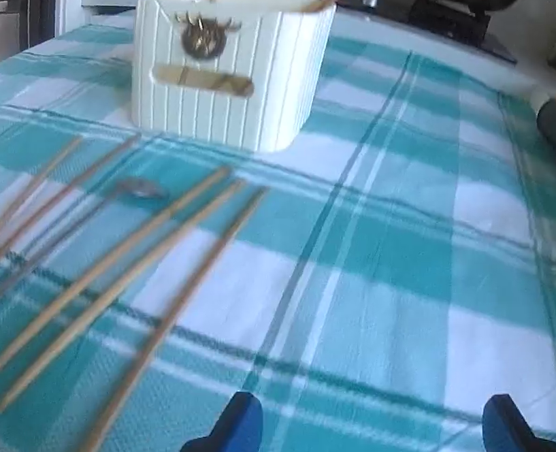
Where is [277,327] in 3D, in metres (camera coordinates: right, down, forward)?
(-0.001, 0.054, 0.220)

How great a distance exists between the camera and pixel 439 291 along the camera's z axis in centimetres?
25.4

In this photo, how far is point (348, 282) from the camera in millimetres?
252

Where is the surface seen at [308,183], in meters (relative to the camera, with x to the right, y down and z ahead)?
(0.024, -0.034, 0.334)

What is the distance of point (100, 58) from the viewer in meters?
0.538

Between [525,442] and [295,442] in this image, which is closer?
[525,442]

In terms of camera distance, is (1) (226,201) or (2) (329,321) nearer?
(2) (329,321)

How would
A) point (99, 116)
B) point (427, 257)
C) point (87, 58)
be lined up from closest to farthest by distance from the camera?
1. point (427, 257)
2. point (99, 116)
3. point (87, 58)

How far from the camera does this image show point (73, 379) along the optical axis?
179 mm

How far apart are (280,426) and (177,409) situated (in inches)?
1.90

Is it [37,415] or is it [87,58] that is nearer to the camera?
[37,415]

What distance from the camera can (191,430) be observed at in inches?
6.60

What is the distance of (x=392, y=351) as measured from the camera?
0.700 ft

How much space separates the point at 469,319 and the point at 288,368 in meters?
0.121

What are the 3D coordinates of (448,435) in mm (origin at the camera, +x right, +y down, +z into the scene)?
(81, 102, 173)

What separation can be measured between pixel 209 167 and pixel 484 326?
23.7cm

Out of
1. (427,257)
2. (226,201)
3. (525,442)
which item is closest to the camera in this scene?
(525,442)

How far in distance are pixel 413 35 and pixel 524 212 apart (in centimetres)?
48.3

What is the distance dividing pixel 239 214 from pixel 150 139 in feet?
0.442

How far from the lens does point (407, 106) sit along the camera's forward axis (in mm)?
513

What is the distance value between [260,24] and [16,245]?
230 mm

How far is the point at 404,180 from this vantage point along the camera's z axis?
357 mm

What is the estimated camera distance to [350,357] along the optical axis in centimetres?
20.9
